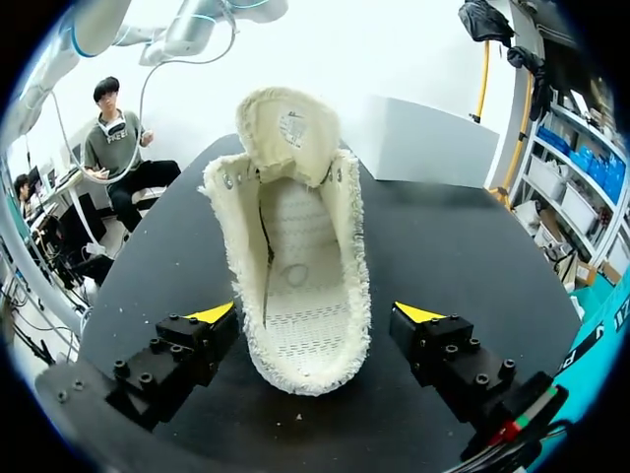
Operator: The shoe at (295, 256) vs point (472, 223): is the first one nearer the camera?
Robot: Yes.
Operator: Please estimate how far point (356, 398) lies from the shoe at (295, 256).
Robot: 121 millimeters.
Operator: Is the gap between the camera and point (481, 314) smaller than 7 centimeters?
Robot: No.
